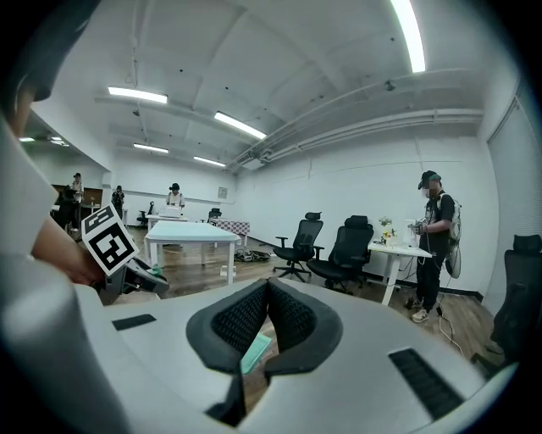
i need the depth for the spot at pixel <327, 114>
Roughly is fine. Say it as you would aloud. two hundred thirty-three centimetres
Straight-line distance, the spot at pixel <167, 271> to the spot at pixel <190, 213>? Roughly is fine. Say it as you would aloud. three hundred eighty-three centimetres
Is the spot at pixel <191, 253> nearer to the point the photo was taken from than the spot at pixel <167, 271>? no
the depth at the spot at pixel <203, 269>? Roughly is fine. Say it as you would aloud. one hundred eighty-one centimetres
